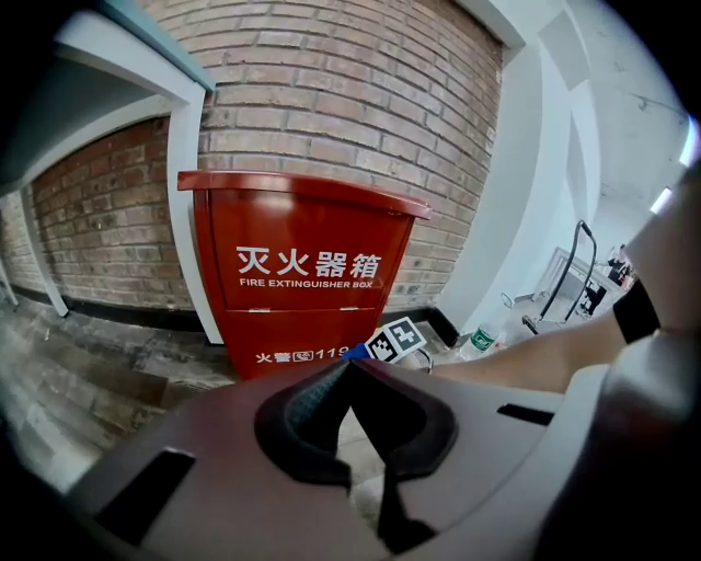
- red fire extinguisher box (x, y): (295, 274)
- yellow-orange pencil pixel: Not found.
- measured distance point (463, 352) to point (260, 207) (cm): 92.8
